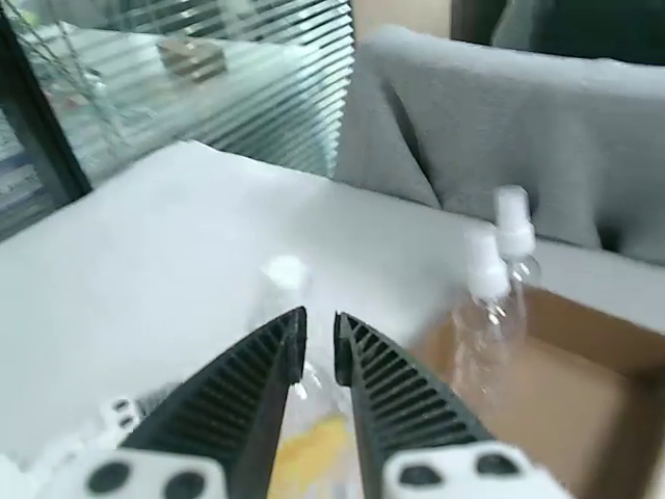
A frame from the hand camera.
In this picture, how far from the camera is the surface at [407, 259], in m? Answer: roughly 0.485 m
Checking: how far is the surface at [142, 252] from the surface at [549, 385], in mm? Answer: roughly 448 mm
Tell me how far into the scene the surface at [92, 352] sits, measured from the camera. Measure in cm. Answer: roughly 43.9 cm
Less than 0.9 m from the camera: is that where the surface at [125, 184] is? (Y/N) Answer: Y
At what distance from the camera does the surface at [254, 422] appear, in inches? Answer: roughly 3.5 in
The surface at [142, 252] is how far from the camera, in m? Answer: roughly 0.551 m
